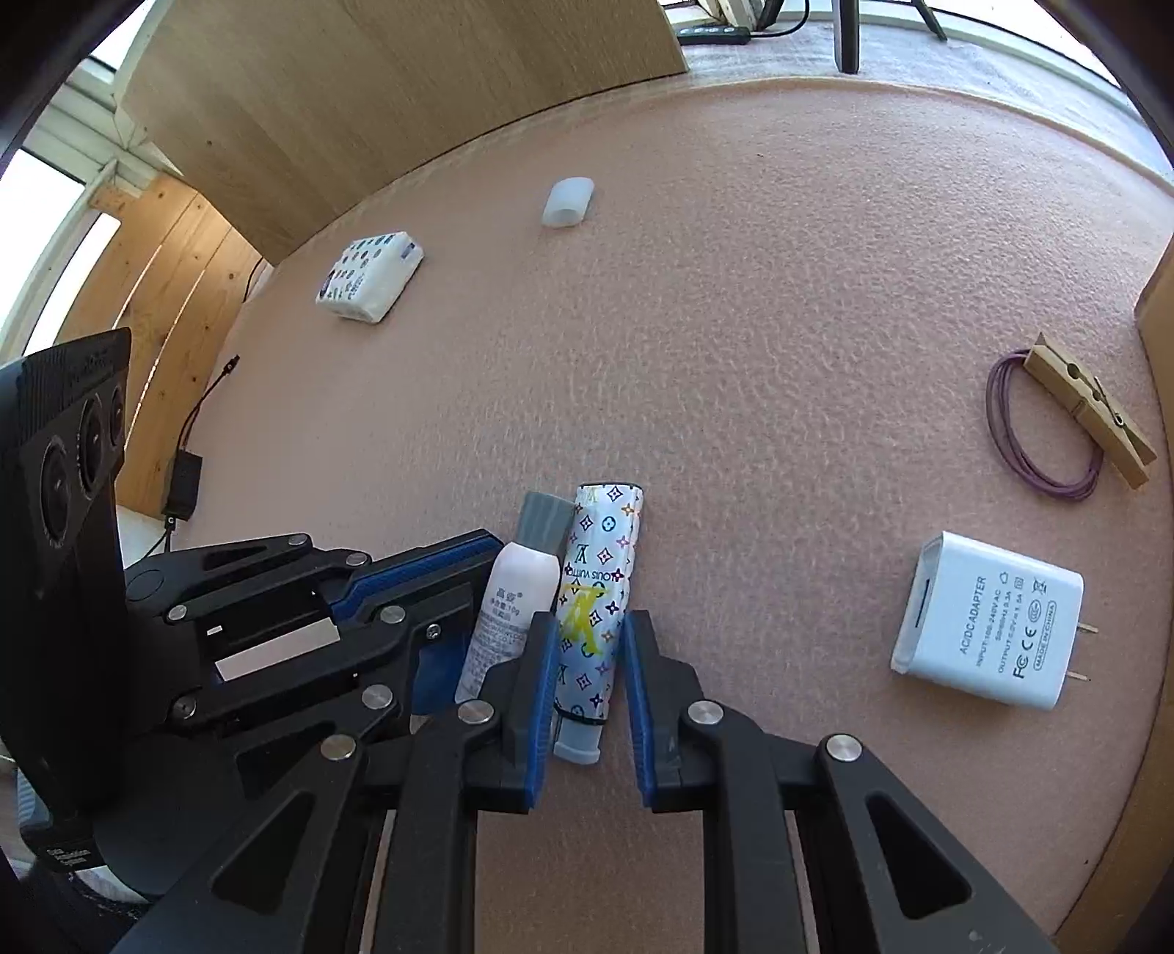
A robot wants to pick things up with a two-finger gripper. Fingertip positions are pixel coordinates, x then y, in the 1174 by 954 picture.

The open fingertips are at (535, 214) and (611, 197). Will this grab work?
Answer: Yes

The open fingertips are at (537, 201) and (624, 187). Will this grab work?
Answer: Yes

